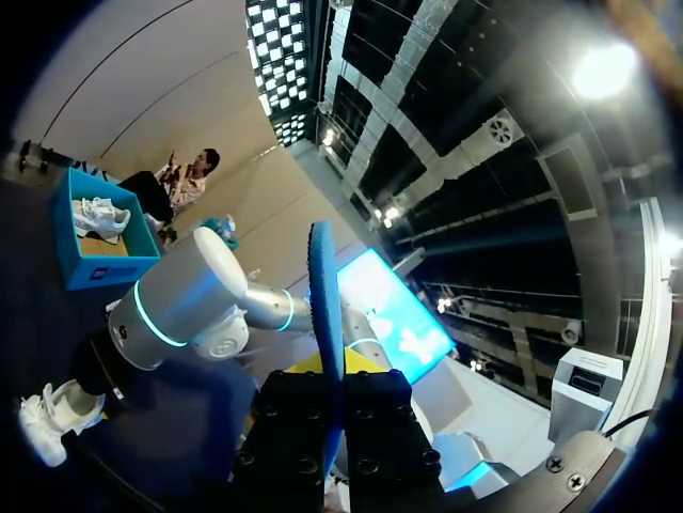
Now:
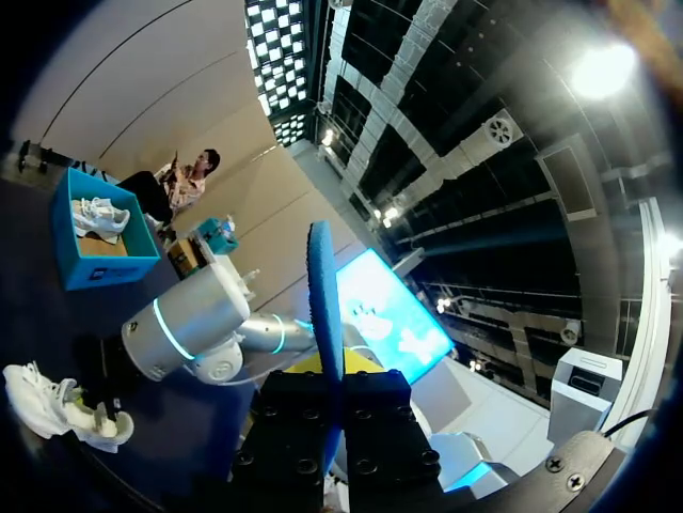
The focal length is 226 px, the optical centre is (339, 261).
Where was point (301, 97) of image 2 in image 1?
[302, 97]
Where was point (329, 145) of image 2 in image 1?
[329, 145]
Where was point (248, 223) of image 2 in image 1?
[248, 223]
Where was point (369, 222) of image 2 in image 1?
[370, 222]
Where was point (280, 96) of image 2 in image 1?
[280, 96]
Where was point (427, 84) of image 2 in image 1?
[428, 84]
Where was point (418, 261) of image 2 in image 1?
[419, 261]
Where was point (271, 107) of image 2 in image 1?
[272, 107]
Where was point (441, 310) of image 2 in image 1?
[441, 310]
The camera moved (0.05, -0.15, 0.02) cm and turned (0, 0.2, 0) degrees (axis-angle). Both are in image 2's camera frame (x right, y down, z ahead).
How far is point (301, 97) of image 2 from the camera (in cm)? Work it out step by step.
Same point in image 1: (302, 97)
Lens distortion: too large to triangulate
Depth ≈ 524.3 cm
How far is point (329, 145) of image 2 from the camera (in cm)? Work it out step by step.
Same point in image 1: (329, 145)
Lens distortion: too large to triangulate
Depth ≈ 680.5 cm
